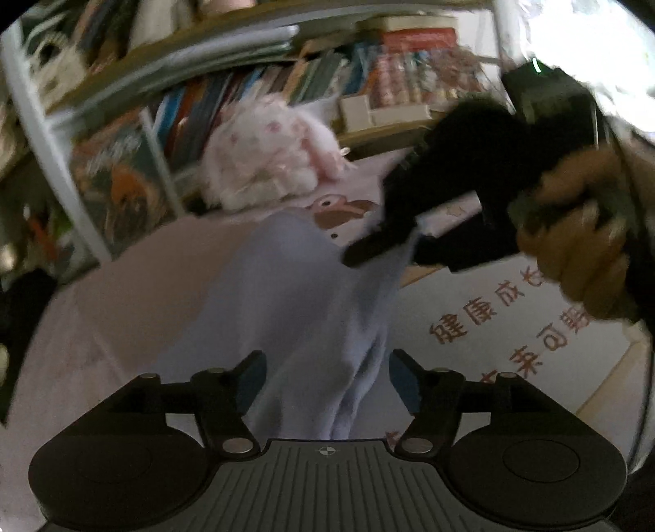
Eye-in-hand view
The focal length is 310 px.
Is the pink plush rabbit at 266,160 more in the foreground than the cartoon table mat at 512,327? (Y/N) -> N.
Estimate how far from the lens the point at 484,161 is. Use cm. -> 13.9
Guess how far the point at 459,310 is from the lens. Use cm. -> 24.9
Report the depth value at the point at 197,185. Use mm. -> 490
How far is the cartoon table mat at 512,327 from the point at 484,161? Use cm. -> 15.0
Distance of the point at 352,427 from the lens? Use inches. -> 7.6
